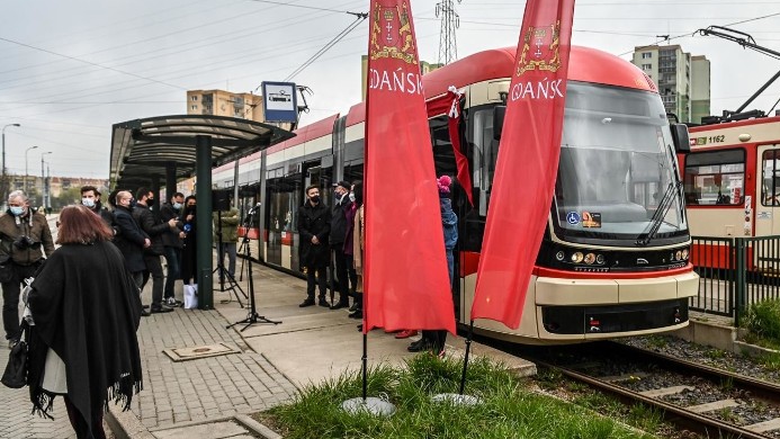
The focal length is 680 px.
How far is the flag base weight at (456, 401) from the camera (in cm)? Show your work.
Endpoints: (431, 397), (482, 402)
Real size: about 38.3 cm
Apparent size = sqrt((482 - 431)^2 + (402 - 397)^2) = 51 px
Distance from the camera = focal length * real size / apparent size = 680 * 38.3 / 51 = 510.7 cm
